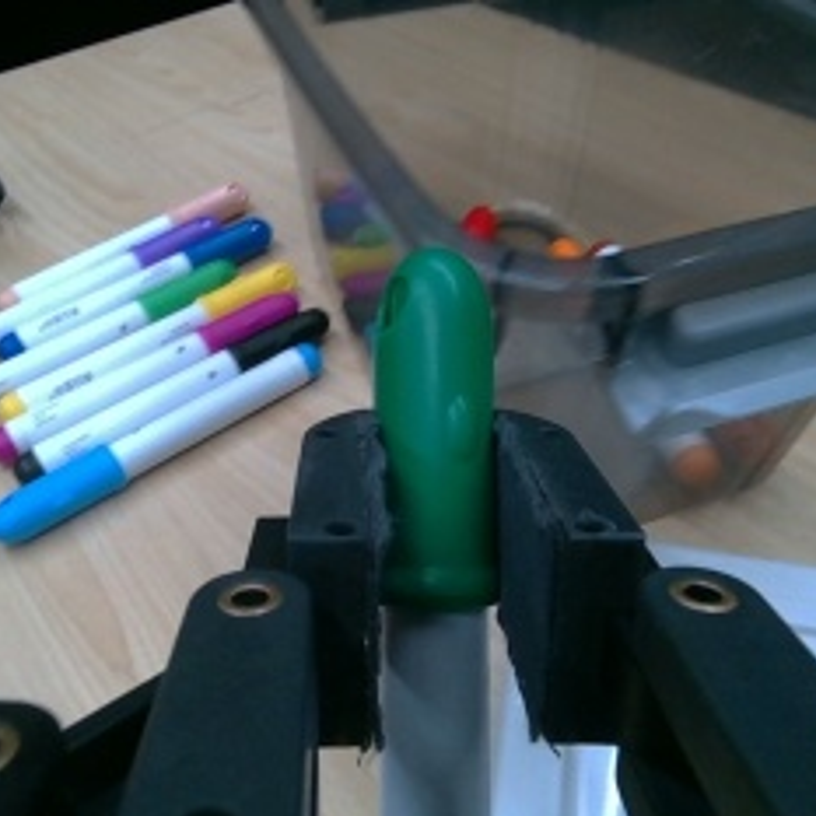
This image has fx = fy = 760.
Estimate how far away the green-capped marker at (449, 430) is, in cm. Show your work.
Real size ~ 1.4 cm
Endpoints: (383, 431), (488, 430)
Apparent size = sqrt((488 - 383)**2 + (431 - 430)**2) = 105 px
Distance = focal length * real size / apparent size = 760 * 1.4 / 105 = 10.1 cm
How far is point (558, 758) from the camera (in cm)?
19.5
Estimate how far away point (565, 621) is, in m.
0.075
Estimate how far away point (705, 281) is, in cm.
14.9
